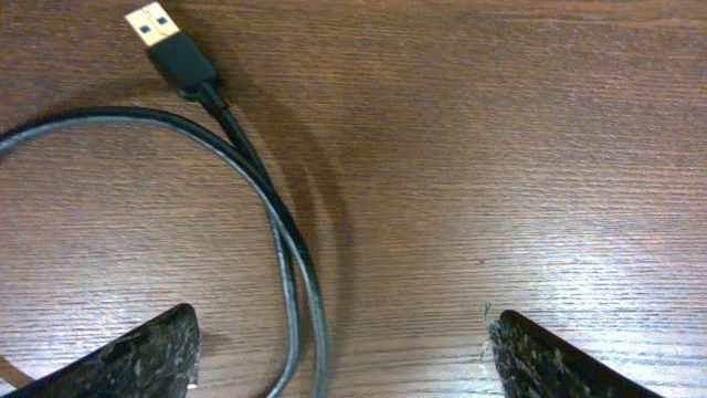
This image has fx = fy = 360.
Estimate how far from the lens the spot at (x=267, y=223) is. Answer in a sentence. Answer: Seen from the camera, the spot at (x=267, y=223) lies at a depth of 142 mm.
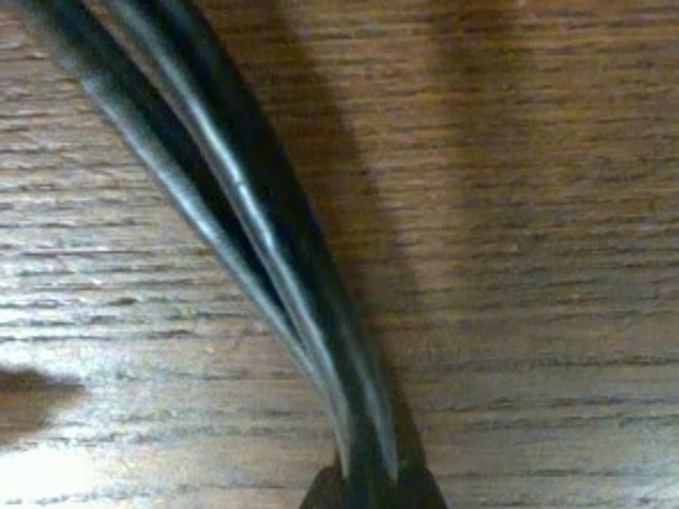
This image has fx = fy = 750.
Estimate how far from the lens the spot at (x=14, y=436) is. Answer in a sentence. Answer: Seen from the camera, the spot at (x=14, y=436) lies at a depth of 104 mm.
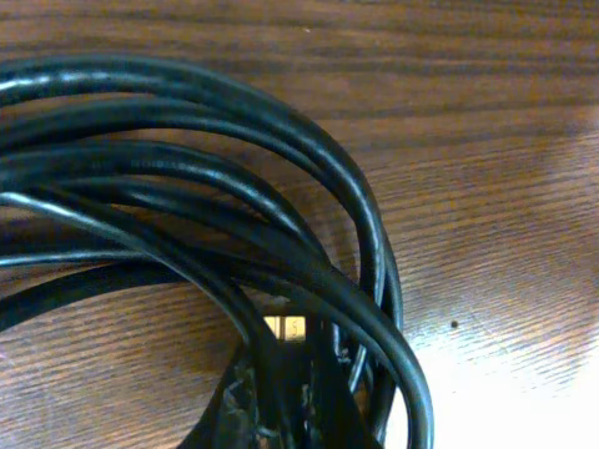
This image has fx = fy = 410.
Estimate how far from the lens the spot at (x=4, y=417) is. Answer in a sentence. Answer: Seen from the camera, the spot at (x=4, y=417) lies at a depth of 86 mm.
